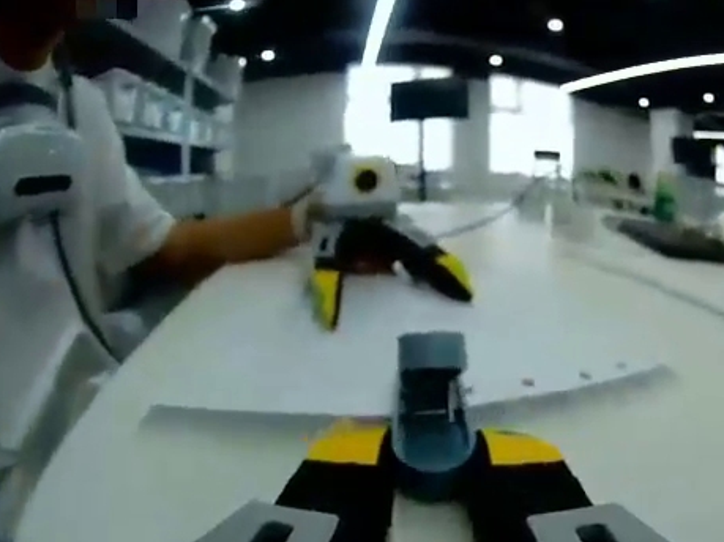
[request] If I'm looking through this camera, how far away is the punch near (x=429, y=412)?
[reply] Approximately 105 millimeters
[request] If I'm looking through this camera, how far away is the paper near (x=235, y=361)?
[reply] Approximately 196 millimeters
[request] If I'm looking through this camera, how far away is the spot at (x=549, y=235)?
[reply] Approximately 539 millimeters
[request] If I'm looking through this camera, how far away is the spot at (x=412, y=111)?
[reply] Approximately 2151 millimeters
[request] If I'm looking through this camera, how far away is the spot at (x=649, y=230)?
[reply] Approximately 466 millimeters
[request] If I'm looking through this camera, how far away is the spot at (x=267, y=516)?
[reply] Approximately 56 millimeters
